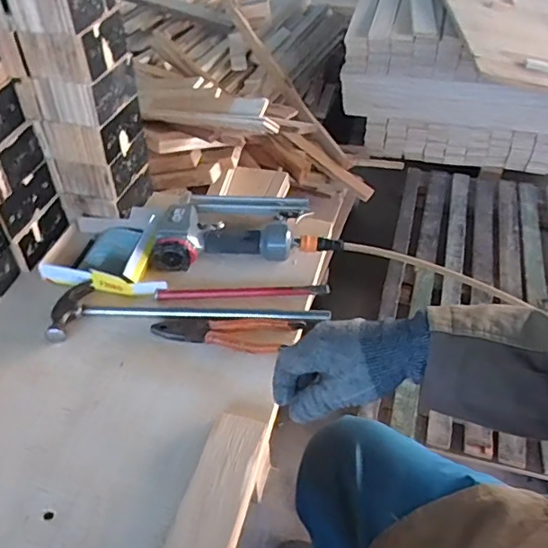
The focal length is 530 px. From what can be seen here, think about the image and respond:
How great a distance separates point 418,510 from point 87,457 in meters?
0.366

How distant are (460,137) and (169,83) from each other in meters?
1.080

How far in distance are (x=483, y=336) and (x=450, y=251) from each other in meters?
1.164

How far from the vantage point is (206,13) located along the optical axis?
2.030 meters

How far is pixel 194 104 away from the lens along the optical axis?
1110 mm

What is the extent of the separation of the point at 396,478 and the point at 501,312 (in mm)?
280

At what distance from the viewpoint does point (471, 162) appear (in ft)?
6.168

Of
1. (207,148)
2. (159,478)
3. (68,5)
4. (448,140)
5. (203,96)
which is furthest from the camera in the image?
(448,140)

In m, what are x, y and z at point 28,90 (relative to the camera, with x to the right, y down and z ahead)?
(-0.329, -0.246, 0.712)

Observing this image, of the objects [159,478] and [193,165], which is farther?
[193,165]

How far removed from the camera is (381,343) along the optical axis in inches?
18.35

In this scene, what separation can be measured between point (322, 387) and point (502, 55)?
1.373m

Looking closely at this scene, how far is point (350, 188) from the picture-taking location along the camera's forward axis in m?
1.574

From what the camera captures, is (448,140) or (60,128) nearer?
(60,128)

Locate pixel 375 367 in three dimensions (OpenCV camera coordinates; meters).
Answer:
(0.089, 0.082, 0.462)

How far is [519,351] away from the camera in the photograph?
17.36 inches

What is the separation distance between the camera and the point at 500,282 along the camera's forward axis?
1486mm

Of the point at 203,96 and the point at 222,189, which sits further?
the point at 222,189

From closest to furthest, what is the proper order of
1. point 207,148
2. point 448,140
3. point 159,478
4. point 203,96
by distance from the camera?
point 159,478, point 203,96, point 207,148, point 448,140

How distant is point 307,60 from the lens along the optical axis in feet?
7.070

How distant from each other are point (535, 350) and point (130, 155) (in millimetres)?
623

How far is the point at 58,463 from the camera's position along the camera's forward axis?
0.560 meters

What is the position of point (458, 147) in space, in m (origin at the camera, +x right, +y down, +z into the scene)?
(0.645, -0.441, 1.860)
